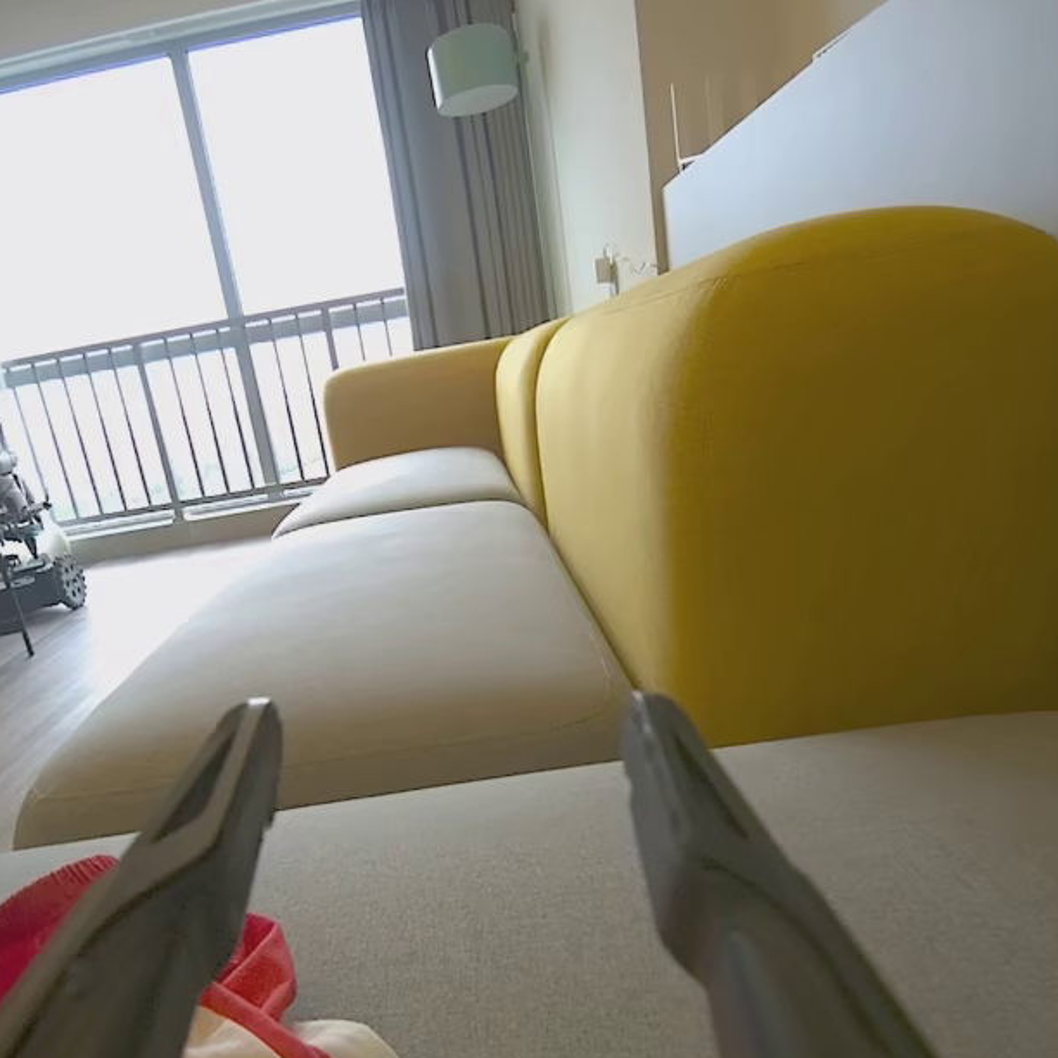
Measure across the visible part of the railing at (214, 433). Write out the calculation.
True size ≈ 79.5 cm
Endpoints: (195, 327), (229, 509)
Apparent size = √((229 − 195)² + (509 − 327)²) = 185 px
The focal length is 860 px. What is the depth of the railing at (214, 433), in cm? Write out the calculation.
Distance = focal length × true size ÷ apparent size = 860 × 79.5 ÷ 185 = 369.6 cm
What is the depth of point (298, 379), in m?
3.728
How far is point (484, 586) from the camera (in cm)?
99.7
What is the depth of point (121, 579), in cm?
325.9
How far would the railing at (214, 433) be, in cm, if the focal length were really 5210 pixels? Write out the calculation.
Distance = focal length × true size ÷ apparent size = 5210 × 79.5 ÷ 185 = 2238.9 cm
